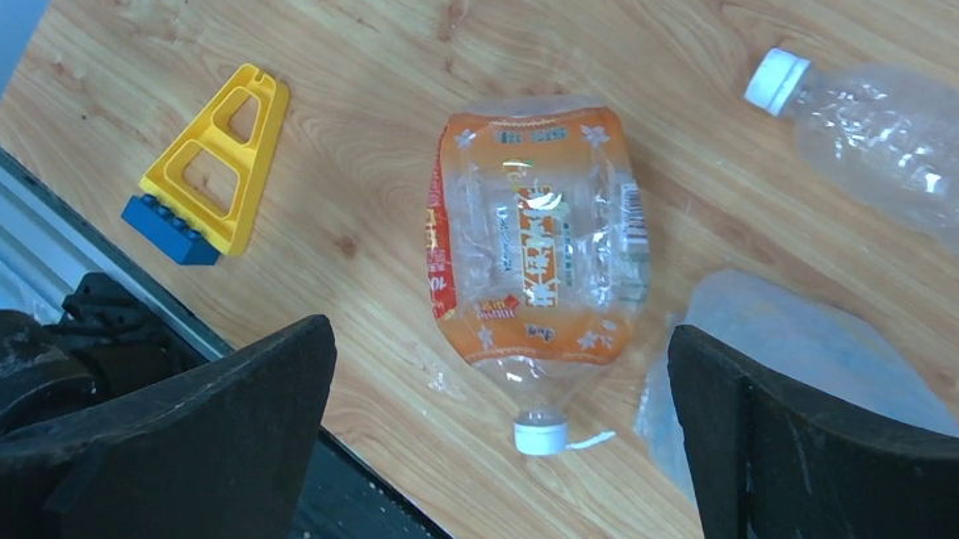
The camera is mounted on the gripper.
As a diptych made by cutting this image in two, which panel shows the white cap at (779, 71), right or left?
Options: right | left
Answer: right
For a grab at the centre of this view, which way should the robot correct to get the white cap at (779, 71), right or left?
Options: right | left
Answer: right
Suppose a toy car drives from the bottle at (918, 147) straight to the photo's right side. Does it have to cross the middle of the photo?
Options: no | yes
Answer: no
